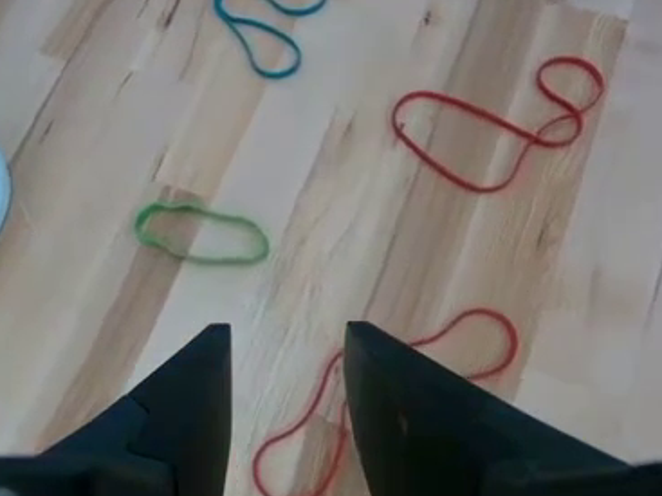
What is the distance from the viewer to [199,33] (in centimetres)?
35.7

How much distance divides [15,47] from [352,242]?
0.260 m

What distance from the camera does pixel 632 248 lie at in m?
0.306

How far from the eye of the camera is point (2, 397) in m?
0.287

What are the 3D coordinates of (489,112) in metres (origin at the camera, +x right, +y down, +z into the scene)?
(0.084, -0.073, 0.332)

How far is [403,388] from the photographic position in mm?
81

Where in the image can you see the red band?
[480, 330]

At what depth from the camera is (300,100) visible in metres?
0.339

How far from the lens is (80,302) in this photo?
30.4cm

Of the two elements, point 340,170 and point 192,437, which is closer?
point 192,437

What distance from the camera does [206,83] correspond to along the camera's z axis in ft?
1.132

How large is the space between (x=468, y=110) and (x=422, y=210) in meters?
0.063

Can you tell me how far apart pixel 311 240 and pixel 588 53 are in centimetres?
18.4

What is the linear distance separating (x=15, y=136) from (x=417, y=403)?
0.345 m

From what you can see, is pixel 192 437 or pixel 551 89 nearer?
pixel 192 437

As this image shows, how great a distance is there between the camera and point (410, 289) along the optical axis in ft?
0.991

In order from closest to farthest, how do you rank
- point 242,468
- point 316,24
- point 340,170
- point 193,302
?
1. point 242,468
2. point 193,302
3. point 340,170
4. point 316,24

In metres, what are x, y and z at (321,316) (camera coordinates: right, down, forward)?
(-0.006, 0.035, 0.298)
